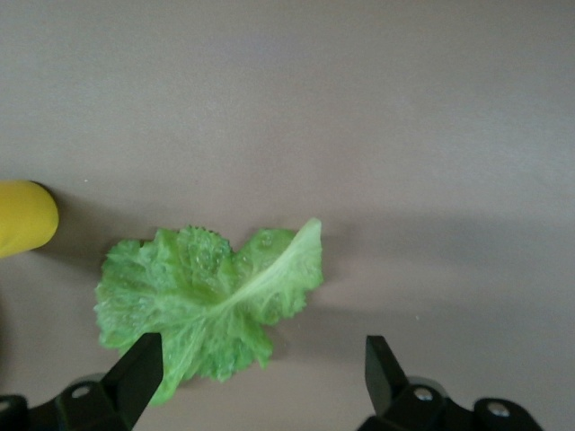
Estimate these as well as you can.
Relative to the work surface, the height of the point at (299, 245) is four centimetres.
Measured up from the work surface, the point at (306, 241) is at four centimetres.
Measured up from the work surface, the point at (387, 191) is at zero centimetres.
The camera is twenty-three centimetres above the work surface.
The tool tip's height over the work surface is eight centimetres.
